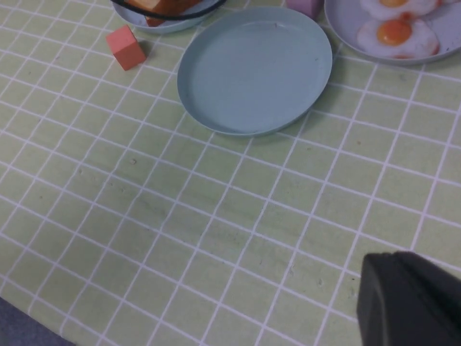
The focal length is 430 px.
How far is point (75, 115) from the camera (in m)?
0.588
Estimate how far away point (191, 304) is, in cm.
43.7
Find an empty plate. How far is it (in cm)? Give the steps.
Position in the image: (255, 72)
Opposite edges: (178, 89), (332, 54)
Apparent span = √((332 - 178)² + (89 - 54)²) = 158 px
Physical span ≈ 18.9 cm
Distance = focal length × physical span / apparent span = 430 × 18.9 / 158 = 51.4 cm
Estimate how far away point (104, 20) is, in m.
0.655
